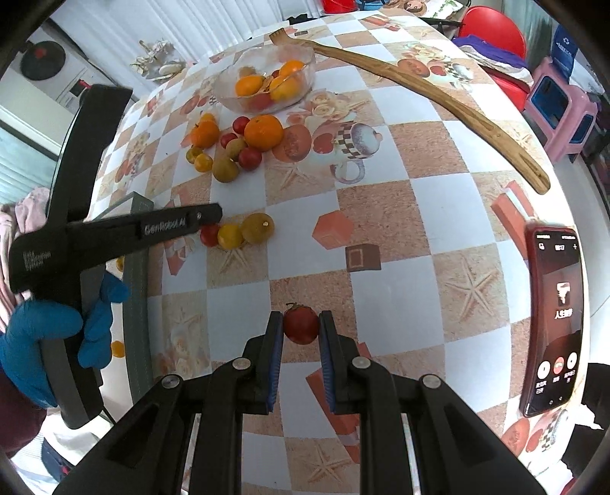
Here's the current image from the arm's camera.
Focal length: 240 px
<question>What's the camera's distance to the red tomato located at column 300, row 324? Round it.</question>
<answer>Around 11 centimetres.</answer>
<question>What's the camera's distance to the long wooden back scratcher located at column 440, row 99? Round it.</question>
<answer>Around 17 centimetres.</answer>
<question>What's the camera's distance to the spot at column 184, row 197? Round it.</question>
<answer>Around 24 centimetres.</answer>
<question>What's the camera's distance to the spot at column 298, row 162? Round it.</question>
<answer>Around 21 centimetres.</answer>
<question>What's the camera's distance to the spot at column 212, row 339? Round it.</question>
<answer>Around 19 centimetres.</answer>
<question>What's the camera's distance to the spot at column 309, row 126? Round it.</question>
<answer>Around 21 centimetres.</answer>
